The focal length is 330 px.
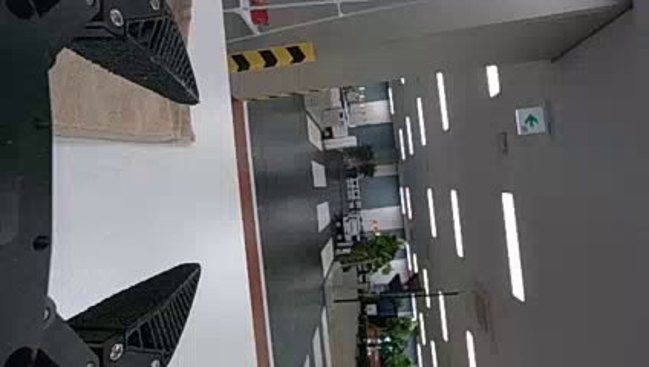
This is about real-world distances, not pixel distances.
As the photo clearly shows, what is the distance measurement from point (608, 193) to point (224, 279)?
273.7 cm

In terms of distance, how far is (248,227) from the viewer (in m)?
2.92

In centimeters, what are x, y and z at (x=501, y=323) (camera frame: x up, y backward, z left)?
(-195.3, -454.7, -237.0)

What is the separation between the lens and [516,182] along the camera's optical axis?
366.2 centimetres

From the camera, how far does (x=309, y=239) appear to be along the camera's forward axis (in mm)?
5665

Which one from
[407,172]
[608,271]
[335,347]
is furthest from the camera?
[407,172]

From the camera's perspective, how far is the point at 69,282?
26.3cm

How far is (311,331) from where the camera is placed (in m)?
4.88

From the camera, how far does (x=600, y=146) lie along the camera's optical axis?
2.31 metres

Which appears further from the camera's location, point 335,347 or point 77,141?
point 335,347

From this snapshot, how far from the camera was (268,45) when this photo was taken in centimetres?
219.1

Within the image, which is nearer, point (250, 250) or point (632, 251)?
point (632, 251)

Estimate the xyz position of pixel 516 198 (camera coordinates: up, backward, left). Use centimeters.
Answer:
(-17.9, -369.9, -209.5)

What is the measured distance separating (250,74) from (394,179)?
7.18 m

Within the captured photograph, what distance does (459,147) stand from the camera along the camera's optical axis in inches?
223.36

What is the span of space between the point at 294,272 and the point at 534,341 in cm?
286.3

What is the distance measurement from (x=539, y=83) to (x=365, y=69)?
1684mm

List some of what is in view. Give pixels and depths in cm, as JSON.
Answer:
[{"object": "towel", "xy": [121, 104], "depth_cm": 33.9}]
